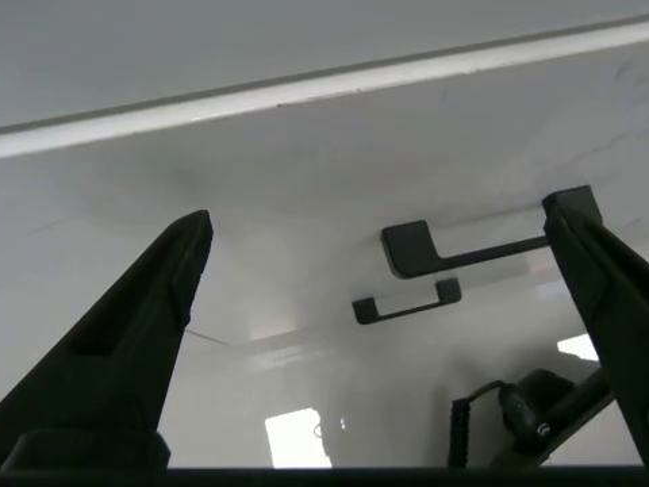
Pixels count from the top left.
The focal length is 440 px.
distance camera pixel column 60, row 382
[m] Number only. 0.077
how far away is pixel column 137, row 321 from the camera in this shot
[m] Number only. 0.090
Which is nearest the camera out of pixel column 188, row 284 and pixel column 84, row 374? pixel column 84, row 374
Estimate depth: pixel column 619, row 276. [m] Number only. 0.093
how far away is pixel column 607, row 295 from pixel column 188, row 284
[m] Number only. 0.100
